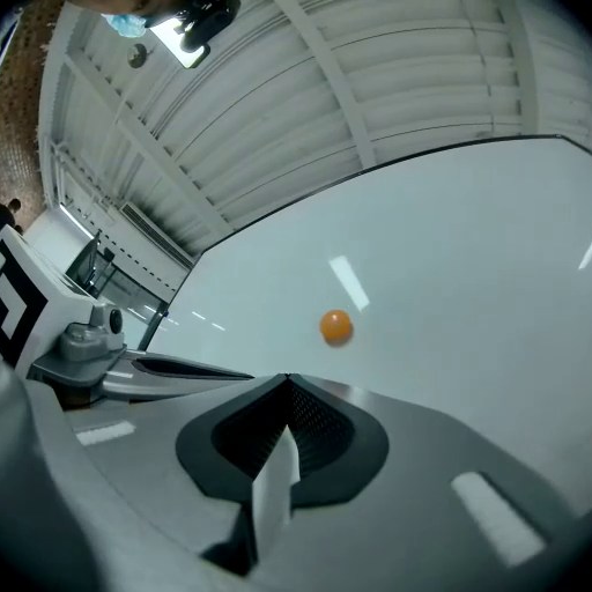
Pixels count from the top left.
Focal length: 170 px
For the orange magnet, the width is three centimetres.
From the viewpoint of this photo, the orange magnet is sixteen centimetres away.
